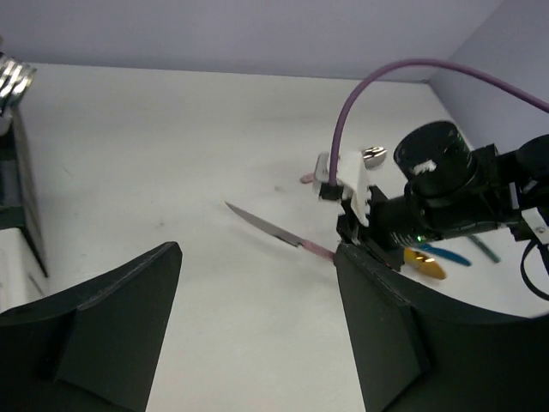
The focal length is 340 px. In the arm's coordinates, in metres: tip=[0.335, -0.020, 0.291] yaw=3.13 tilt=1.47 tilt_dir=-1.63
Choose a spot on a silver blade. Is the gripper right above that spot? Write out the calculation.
Silver blade: pixel (252, 219)
Where the gripper would land: (168, 355)
Error right in the picture: about 0.088 m
Error up in the picture: about 0.190 m
Picture right, in the arm's axes = (cos(yaw), sin(yaw)) = (cos(3.13), sin(3.13)) = (-1.000, 0.012)
Picture up, in the arm's axes = (-sin(yaw), cos(yaw)) = (-0.012, -1.000)
Move = error right * picture right + error up * picture up = 0.088 * (-1.000, 0.012) + 0.190 * (-0.012, -1.000) = (-0.090, -0.189) m
Target = tip + move = (0.335, -0.020) + (-0.090, -0.189) = (0.245, -0.209) m
Length of the move = sqrt((-0.090)^2 + (-0.189)^2) = 0.209 m
Lined up (within 0.02 m)? 0.209 >= 0.02, so no
